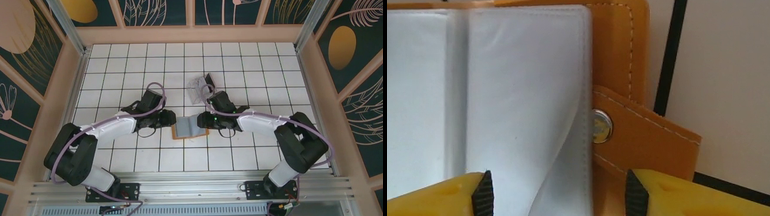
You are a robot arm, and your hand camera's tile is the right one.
does the gripper need to shift left to line up with the snap at [603, 126]
(A) Yes (B) No
B

How far does the arm still need to advance before the fingertips are even with the snap at [603, 126]? Answer in inches.
0.4 in

In the picture from the camera on the wrist, what's the up/down difference between the snap at [603, 126] and the gripper's direction line? Answer in inches.
Up: 0.5 in

